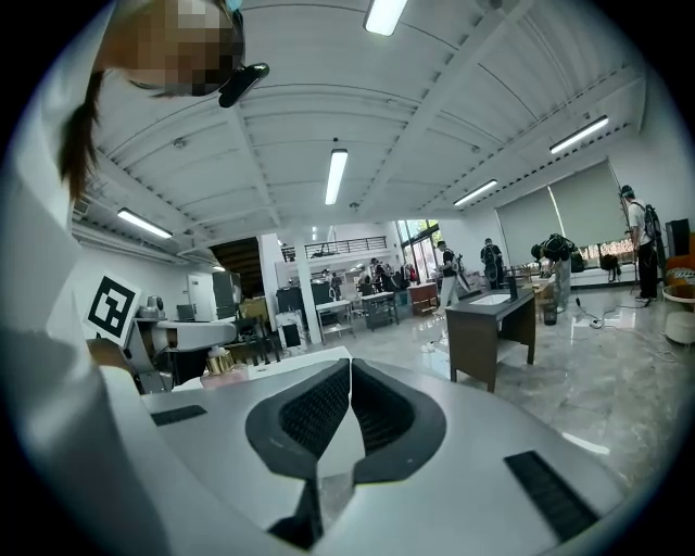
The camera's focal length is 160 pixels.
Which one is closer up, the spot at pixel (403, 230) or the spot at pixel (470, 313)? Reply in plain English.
Of the spot at pixel (403, 230) and the spot at pixel (470, 313), the one in front from the camera's view is the spot at pixel (470, 313).

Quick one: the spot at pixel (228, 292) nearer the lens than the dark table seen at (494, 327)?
no

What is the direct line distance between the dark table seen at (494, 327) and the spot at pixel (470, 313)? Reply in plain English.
The real-world distance between the dark table seen at (494, 327) and the spot at pixel (470, 313) is approximately 0.21 meters.

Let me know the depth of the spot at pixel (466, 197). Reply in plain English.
The spot at pixel (466, 197) has a depth from the camera of 3.03 meters.

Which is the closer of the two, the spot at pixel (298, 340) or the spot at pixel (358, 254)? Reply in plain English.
Comparing the spot at pixel (298, 340) with the spot at pixel (358, 254), the nearer to the camera is the spot at pixel (298, 340).

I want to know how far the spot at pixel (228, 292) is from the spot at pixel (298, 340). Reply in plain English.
Measured point to point, the spot at pixel (228, 292) and the spot at pixel (298, 340) are 2.03 meters apart.

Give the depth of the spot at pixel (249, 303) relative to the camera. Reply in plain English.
From the viewpoint of this photo, the spot at pixel (249, 303) is 3.18 meters away.

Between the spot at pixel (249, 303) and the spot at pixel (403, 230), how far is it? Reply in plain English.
The distance from the spot at pixel (403, 230) to the spot at pixel (249, 303) is 5.21 meters.

